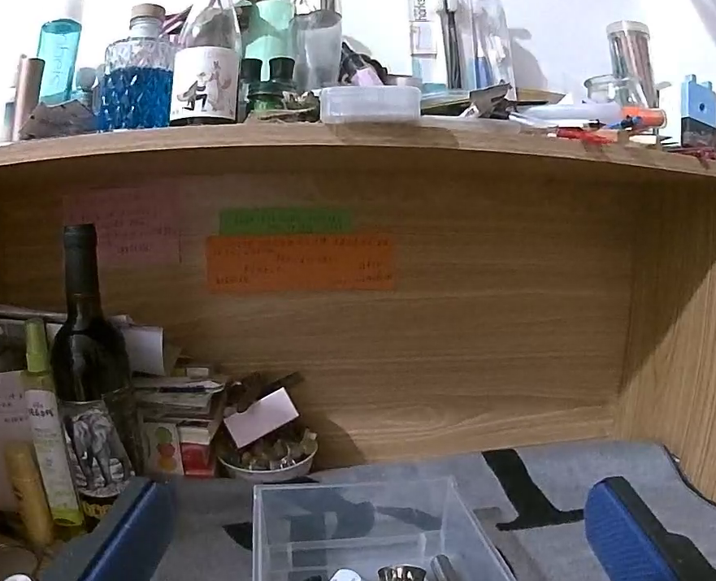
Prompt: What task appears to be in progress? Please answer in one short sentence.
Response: The gripper appears to be picking items from, or placing them into, a clear plastic box.

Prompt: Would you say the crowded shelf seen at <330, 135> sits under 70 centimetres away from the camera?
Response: yes

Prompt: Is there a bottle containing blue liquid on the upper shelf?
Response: Yes, a bottle containing blue liquid stands on the upper shelf.

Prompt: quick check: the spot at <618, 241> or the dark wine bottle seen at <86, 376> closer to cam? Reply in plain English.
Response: Going with the dark wine bottle seen at <86, 376>.

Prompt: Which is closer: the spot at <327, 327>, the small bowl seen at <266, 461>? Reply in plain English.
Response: The small bowl seen at <266, 461> is the nearer one.

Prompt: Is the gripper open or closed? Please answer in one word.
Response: Open

